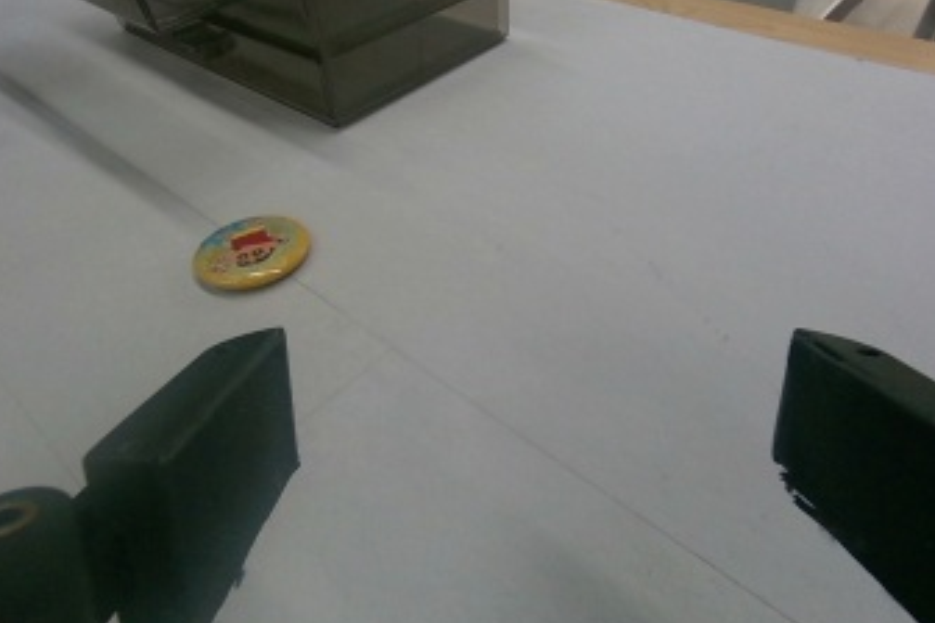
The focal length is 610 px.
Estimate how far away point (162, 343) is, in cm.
20.7
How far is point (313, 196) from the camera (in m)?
0.262
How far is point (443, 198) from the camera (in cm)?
25.4
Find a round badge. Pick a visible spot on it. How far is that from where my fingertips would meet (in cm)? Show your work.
Where the fingertips would meet: at (528, 362), depth ~ 11.2 cm
Round badge: at (257, 248), depth ~ 23.0 cm
Forward = object depth - fingertip depth = 23.0 - 11.2 = 11.8 cm
Right of the fingertips ~ -9.4 cm
Down from the fingertips ~ -3.6 cm
Distance = sqrt(forward**2 + right**2 + down**2) = sqrt(11.8**2 + (-9.4)**2 + (-3.6)**2) = 15.5 cm
